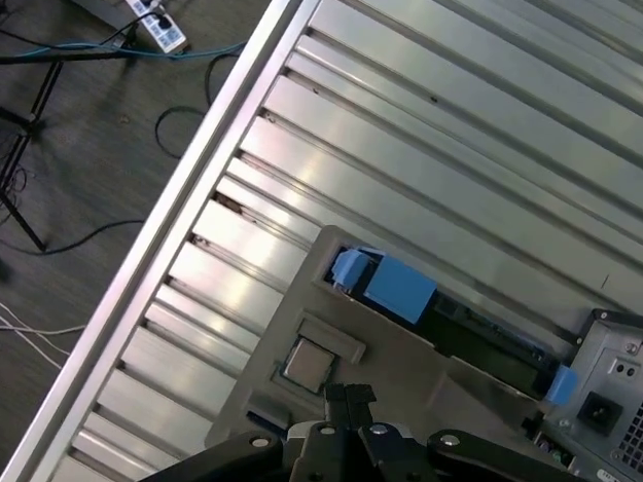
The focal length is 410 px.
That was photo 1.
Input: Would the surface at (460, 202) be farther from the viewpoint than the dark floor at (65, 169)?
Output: Nope
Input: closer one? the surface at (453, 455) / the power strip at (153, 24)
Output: The surface at (453, 455)
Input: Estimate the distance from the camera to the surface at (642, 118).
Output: 34.6 cm
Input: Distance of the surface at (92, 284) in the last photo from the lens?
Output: 117.2 cm
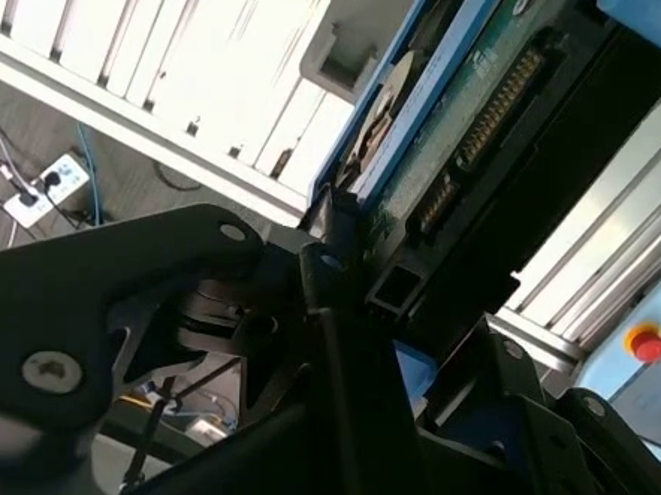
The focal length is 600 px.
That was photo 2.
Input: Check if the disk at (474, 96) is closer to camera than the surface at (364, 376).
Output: Nope
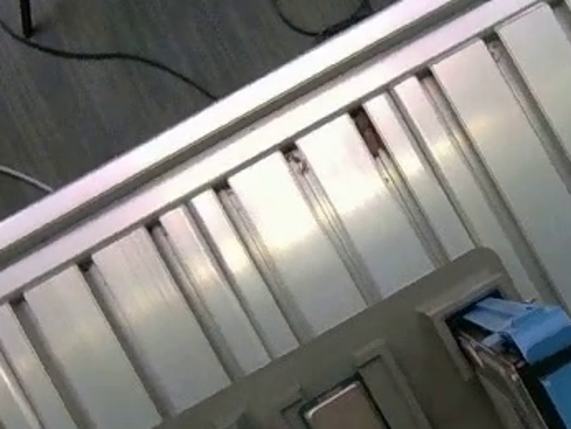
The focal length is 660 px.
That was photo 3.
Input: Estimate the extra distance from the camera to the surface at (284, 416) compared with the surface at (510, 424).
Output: 5.9 cm
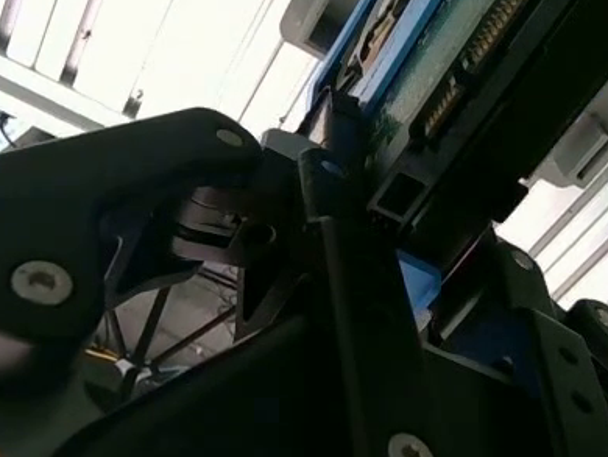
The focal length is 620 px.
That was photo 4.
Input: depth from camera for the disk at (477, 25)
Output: 10.2 cm
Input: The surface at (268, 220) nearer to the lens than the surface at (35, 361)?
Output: Nope
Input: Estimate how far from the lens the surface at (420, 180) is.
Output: 11.0 cm
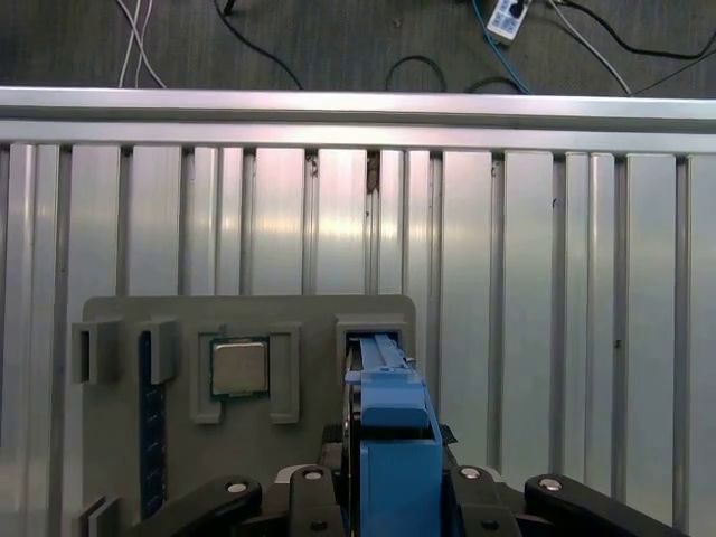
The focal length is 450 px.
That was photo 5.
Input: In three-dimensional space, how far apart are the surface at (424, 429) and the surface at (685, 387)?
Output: 25.0 cm
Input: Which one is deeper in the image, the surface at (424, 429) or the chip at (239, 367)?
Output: The chip at (239, 367)
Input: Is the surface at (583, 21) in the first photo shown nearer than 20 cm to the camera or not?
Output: Nope
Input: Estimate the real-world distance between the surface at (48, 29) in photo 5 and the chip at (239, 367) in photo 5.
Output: 134.6 cm
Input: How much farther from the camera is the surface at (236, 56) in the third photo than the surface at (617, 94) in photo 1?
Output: 88.6 cm
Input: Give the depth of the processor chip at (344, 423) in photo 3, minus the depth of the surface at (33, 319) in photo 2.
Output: 23.6 cm
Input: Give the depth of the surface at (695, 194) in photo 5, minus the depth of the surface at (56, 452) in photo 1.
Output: -4.3 cm
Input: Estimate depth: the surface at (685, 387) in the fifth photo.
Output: 28.2 cm
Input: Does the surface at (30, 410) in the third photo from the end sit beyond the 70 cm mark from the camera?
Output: Nope
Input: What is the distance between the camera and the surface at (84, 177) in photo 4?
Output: 8.8 cm
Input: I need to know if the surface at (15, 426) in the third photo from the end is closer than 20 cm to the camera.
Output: Nope
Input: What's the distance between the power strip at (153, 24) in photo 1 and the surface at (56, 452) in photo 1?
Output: 120.4 cm
